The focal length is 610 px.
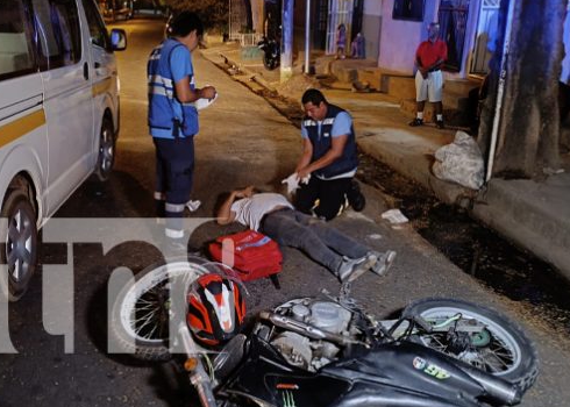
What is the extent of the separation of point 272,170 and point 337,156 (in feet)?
8.18

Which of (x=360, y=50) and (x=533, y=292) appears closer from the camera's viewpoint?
(x=533, y=292)

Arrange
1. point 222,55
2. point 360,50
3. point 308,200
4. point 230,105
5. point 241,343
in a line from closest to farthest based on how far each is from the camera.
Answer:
1. point 241,343
2. point 308,200
3. point 230,105
4. point 360,50
5. point 222,55

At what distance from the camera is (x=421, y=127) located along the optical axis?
33.5 ft

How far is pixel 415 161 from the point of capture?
7899 millimetres

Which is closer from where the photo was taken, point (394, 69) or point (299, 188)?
point (299, 188)

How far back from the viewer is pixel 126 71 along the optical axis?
18143 millimetres

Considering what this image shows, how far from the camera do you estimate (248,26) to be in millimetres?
30449

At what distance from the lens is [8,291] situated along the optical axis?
12.7ft

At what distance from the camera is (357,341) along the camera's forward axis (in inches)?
113

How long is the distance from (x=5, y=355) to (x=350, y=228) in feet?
11.1

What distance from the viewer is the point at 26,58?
4097mm

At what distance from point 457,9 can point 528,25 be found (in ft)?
22.9

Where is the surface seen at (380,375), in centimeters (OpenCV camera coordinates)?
(42, 75, 270)

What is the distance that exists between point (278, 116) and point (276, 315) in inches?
362

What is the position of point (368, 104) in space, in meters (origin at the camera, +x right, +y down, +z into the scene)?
(1.69, -2.03, 12.53)

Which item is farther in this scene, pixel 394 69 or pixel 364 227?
pixel 394 69

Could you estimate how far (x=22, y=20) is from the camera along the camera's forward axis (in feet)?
13.7

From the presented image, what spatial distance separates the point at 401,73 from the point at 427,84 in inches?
157

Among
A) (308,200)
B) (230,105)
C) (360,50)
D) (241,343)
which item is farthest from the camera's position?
(360,50)

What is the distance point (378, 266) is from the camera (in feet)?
15.4

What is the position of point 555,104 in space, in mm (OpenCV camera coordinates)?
(2831, -1046, 6588)

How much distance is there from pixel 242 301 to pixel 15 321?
5.52 ft
